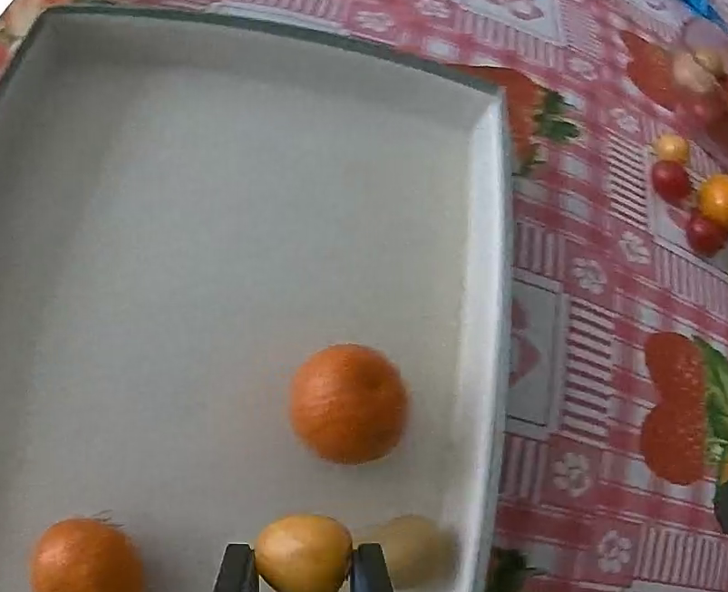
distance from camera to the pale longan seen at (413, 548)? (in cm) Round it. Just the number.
18
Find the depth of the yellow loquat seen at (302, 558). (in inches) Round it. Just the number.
4
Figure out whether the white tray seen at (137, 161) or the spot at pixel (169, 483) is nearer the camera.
spot at pixel (169, 483)
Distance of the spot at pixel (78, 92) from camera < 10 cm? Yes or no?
No.
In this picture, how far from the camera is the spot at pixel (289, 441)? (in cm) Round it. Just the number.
20
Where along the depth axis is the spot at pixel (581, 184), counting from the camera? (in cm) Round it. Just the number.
29
